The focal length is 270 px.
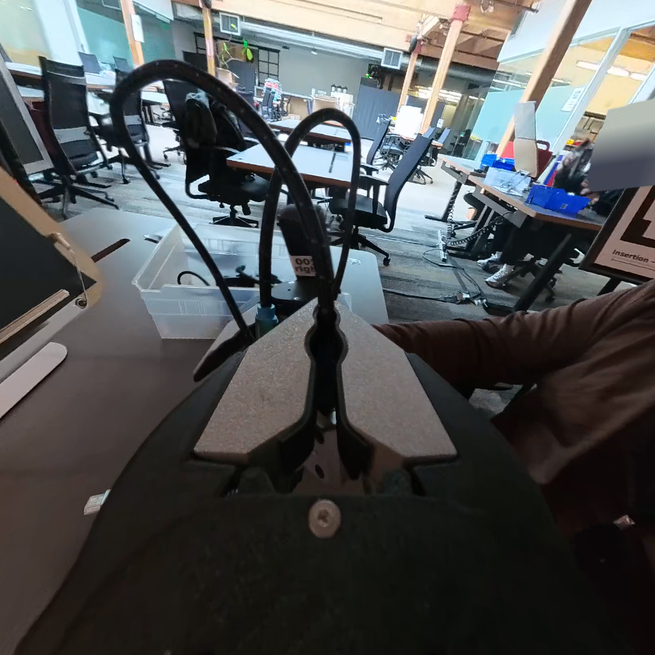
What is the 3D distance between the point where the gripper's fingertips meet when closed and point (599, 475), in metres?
0.378

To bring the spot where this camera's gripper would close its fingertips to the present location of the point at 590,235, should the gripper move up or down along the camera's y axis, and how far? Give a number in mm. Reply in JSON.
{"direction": "up", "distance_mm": 576}

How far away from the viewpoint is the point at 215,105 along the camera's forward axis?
69.71 inches

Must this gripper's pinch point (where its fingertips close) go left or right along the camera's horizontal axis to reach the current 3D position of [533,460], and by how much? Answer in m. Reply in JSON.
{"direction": "right", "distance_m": 0.260}

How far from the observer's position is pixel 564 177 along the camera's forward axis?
2.108 m

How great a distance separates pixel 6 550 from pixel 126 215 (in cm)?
73.9

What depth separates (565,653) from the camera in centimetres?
3.7

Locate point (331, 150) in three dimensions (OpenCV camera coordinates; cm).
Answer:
(3.6, -162.4, 251.8)

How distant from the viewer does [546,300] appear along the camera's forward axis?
2516 millimetres

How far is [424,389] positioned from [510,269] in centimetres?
296.6

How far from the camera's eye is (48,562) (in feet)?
0.704

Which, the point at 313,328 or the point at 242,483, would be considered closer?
the point at 242,483

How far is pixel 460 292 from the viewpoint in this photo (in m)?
2.337

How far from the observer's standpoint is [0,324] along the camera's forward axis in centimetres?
24.7

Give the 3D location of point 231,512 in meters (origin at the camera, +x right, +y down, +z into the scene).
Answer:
(-0.018, 0.034, 0.051)

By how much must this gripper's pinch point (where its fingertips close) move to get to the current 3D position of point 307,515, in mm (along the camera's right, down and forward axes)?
(-3, 50, -101)

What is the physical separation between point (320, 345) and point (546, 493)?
36.9 cm

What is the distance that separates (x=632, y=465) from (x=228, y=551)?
43.0 centimetres

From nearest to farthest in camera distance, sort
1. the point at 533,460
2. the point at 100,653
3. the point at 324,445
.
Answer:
the point at 100,653, the point at 324,445, the point at 533,460

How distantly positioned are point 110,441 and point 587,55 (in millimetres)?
6829

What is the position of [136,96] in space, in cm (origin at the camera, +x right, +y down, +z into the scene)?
(-204.3, -247.3, 293.6)

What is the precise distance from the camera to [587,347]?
0.389m

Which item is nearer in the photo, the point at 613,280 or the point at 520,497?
the point at 520,497

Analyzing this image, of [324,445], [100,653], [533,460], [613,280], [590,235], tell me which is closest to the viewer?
[100,653]

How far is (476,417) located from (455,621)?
0.144 ft

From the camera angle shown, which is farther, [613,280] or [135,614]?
[613,280]

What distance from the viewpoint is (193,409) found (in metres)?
0.075
